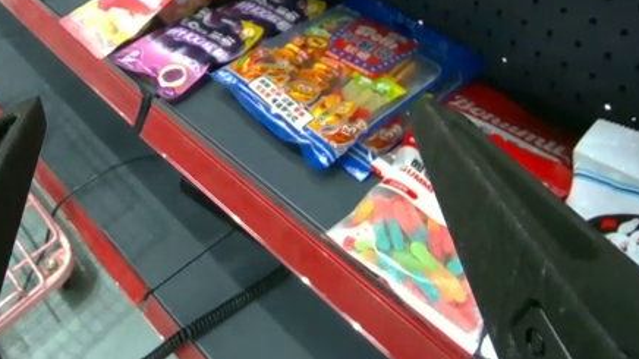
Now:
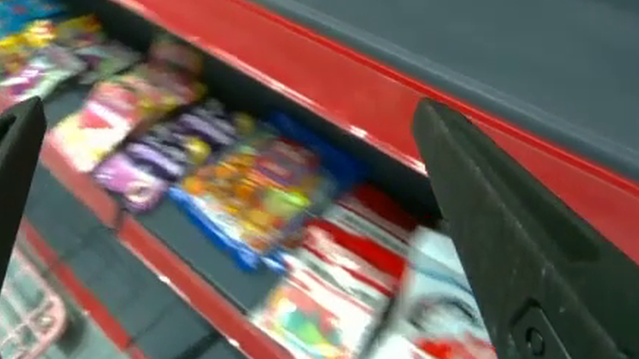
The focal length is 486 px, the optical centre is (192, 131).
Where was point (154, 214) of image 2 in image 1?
[191, 101]
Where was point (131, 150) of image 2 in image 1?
[165, 33]
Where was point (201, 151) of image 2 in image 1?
[255, 35]
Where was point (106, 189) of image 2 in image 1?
[129, 72]
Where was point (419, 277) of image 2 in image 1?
[591, 185]
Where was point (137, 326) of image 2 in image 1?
[156, 275]
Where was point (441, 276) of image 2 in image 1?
[622, 185]
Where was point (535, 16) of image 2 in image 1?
out of view
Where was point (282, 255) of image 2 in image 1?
[369, 155]
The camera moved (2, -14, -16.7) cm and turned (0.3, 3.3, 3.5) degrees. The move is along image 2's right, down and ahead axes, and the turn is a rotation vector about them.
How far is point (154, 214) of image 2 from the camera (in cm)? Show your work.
Match in image 1: (191, 101)
Lens distortion: small
Corrected for the turn = (191, 101) rotated by (-0.3, -3.3, -3.5) degrees = (161, 104)
Disparity in y = 104 − 214 = -110 px
Pixels from centre = 104 − 131 = -27 px
Depth = (focal length × move down − pixels from centre × move ahead) ÷ disparity = (486 × (-14) − (-27) × (-16.7)) ÷ (-110) = (-6804 − 450.9) ÷ (-110) = -7254.9 ÷ (-110) = 66.0 cm
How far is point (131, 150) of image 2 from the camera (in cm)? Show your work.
Match in image 1: (165, 33)
Lens distortion: small
Corrected for the turn = (165, 33) rotated by (-0.3, -3.3, -3.5) degrees = (131, 38)
Disparity in y = 38 − 150 = -112 px
Pixels from centre = 38 − 131 = -93 px
Depth = (focal length × move down − pixels from centre × move ahead) ÷ disparity = (486 × (-14) − (-93) × (-16.7)) ÷ (-112) = (-6804 − 1553.1) ÷ (-112) = -8357.1 ÷ (-112) = 74.6 cm
